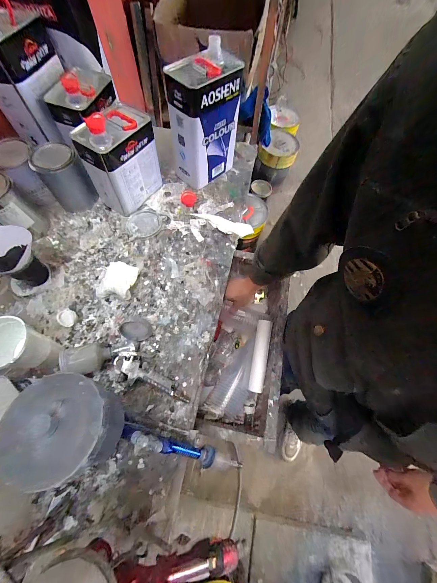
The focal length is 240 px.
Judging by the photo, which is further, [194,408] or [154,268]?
[154,268]

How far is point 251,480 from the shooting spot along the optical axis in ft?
3.756

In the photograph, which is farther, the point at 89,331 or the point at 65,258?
the point at 65,258

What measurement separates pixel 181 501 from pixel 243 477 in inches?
12.08

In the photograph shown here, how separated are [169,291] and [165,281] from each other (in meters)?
0.029

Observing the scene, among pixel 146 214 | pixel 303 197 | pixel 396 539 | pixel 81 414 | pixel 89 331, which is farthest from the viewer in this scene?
pixel 396 539

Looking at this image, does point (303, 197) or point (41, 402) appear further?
point (303, 197)

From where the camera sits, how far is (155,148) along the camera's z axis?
2.031 feet

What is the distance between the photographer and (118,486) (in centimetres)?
41.5

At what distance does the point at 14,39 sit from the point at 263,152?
1.232 metres

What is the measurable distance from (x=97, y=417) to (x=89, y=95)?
2.435ft

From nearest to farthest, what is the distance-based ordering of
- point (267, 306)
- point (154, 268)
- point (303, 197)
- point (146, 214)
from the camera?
point (303, 197)
point (154, 268)
point (146, 214)
point (267, 306)

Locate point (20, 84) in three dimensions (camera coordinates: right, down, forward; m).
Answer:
(-0.444, -0.465, 0.532)

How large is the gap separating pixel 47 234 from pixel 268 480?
1.390m

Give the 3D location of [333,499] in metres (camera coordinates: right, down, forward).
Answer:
(0.551, 0.996, 1.135)

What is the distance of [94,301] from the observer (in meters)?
0.551

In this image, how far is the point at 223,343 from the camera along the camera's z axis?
740 mm

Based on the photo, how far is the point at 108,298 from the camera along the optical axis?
1.810 feet

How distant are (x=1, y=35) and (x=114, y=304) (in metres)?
0.593

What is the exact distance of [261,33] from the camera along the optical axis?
0.812m

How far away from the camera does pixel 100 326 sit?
0.532 metres

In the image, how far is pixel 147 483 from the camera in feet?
1.381

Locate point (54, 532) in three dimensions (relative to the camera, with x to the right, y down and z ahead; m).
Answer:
(-0.267, 0.393, 0.385)
